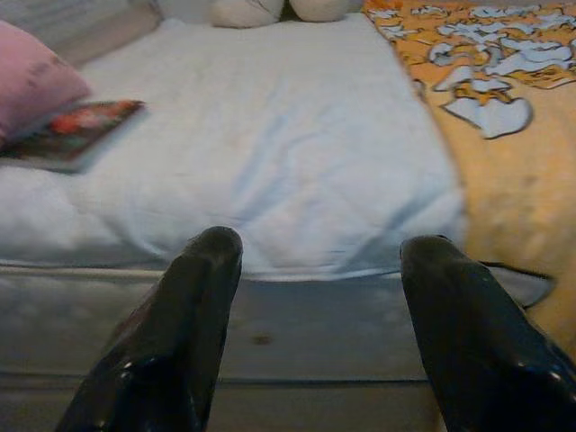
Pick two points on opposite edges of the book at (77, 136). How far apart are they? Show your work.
Real span ≈ 21.3 cm
Edges: (26, 167), (140, 100)
Apparent span = sqrt((140 - 26)^2 + (167 - 100)^2) = 132 px
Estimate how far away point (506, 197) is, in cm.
41.2
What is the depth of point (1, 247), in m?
0.445
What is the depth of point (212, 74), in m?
0.799
